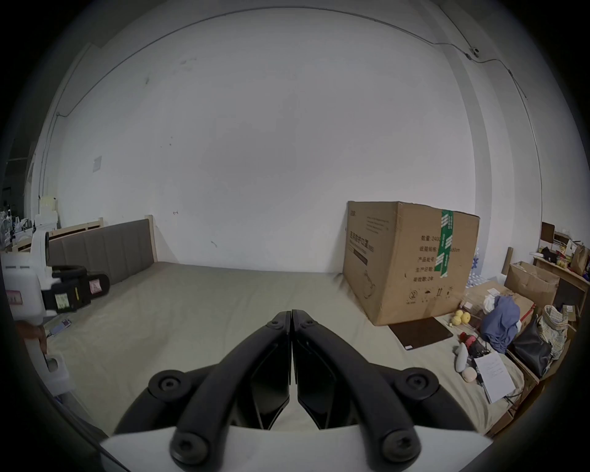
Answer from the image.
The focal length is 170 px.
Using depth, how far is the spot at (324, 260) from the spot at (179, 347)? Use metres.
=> About 0.991 metres.
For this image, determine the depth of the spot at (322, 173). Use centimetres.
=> About 108.2 centimetres.
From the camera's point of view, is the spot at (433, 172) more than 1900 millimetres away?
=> No.
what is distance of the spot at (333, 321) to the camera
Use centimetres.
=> About 64.9 centimetres.
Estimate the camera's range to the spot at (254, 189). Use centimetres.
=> About 109.8 centimetres.
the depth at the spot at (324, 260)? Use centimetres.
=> About 119.2 centimetres.
